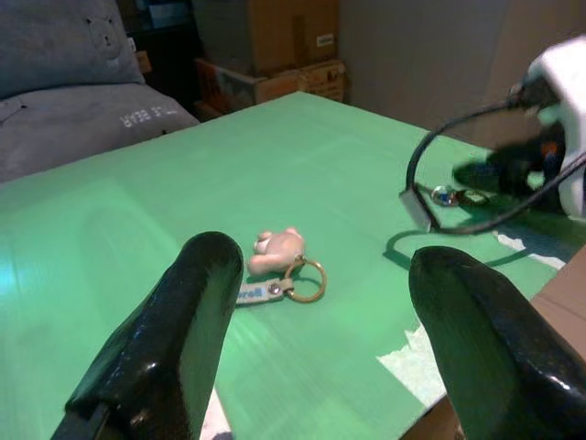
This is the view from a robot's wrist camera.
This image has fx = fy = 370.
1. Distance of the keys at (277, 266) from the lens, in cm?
Approximately 25 centimetres.
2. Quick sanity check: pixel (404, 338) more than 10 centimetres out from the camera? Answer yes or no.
Yes.
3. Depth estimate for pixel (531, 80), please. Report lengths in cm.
Approximately 23 centimetres.
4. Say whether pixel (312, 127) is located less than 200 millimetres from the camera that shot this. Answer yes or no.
No.
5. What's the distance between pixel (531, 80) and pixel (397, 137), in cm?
Approximately 20 centimetres.
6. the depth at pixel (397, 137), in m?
Approximately 0.43 metres.
